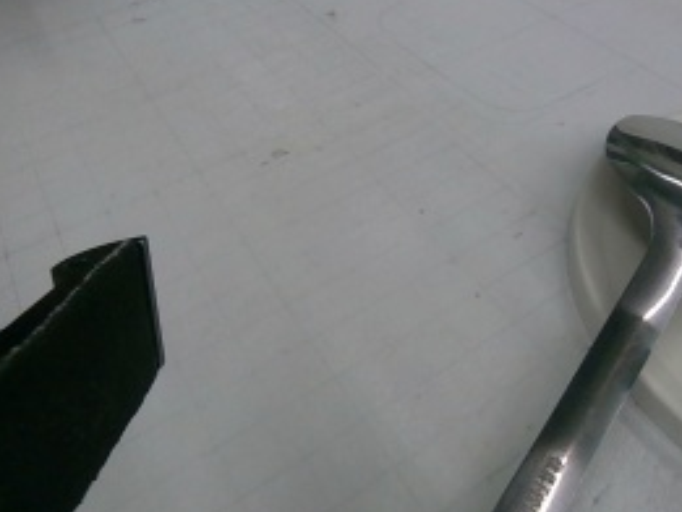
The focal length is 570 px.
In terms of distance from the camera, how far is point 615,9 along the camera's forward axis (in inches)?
14.28

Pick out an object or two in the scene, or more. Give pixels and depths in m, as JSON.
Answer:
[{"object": "handle", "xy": [581, 419], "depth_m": 0.176}]

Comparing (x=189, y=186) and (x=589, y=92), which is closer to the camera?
(x=189, y=186)

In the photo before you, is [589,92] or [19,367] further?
[589,92]

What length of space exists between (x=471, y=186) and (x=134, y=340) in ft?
0.69

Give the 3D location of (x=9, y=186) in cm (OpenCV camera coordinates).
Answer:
(-17.1, -3.6, 29.8)

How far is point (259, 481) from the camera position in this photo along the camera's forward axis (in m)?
0.19

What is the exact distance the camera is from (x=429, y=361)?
21.4 cm

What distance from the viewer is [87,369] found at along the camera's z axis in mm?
74

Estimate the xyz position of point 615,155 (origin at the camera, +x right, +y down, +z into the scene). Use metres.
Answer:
(0.117, -0.043, 0.234)

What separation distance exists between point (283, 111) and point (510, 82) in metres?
0.13

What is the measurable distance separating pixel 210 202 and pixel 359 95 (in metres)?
0.11

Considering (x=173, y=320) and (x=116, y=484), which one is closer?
(x=116, y=484)

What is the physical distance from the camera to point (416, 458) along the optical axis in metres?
0.19

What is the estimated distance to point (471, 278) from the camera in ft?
0.78

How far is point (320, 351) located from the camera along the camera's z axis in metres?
0.22

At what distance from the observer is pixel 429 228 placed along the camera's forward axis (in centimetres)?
25.5

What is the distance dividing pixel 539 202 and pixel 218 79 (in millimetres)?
204
